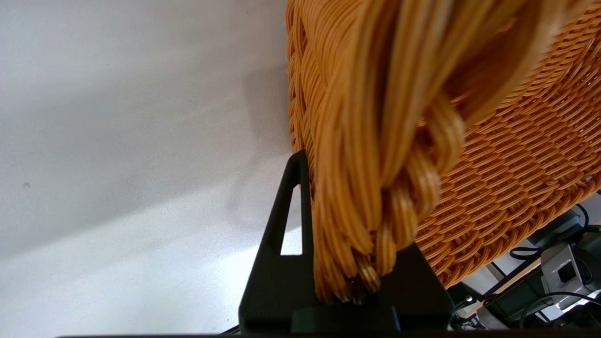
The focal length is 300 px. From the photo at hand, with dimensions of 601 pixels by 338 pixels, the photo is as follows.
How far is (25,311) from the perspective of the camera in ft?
0.56

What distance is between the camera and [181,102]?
0.13 metres

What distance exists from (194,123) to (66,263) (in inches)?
4.20

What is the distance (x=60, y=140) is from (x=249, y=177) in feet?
0.29

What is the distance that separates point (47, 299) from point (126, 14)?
169 mm

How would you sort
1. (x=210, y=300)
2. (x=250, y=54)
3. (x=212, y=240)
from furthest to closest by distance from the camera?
1. (x=210, y=300)
2. (x=212, y=240)
3. (x=250, y=54)

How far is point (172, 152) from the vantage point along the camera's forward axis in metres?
0.14

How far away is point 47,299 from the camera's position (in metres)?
0.17

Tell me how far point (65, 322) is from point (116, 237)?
8.5 centimetres

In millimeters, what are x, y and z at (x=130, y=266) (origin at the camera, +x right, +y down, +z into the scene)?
(-107, 57, 184)

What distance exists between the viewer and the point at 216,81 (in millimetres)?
128

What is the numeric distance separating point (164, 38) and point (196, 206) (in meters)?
0.10

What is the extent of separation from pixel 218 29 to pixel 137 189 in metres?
0.09

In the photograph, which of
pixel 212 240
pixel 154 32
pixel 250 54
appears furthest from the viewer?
pixel 212 240

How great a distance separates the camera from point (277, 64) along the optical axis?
135mm

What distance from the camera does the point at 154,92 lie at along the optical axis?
0.12 metres

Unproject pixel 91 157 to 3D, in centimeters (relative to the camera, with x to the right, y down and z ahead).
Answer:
(-8.9, -0.7, 12.5)

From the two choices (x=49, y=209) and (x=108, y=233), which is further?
(x=108, y=233)

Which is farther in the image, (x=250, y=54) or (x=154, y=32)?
(x=250, y=54)

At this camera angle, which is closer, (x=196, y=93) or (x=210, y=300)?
(x=196, y=93)

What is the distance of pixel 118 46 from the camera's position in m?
0.10

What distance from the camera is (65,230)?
145 mm

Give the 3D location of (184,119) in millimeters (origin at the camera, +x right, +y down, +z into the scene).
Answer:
(-53, -23, 133)
